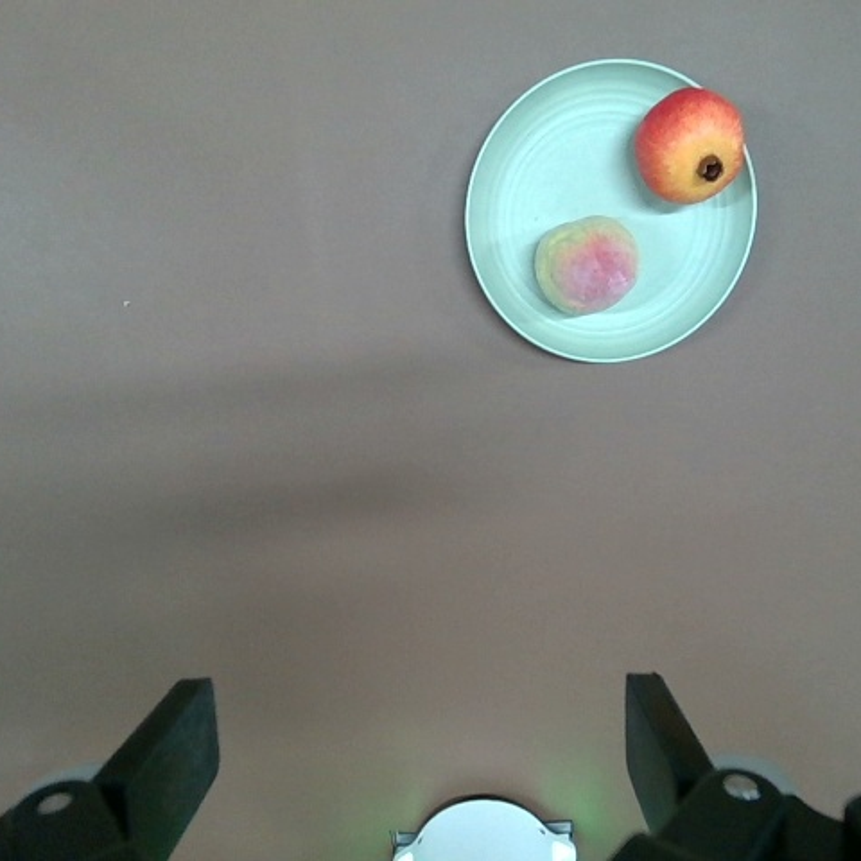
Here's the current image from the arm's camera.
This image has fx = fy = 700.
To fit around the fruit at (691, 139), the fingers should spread 0.074 m.
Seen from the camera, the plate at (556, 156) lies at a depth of 0.541 m.
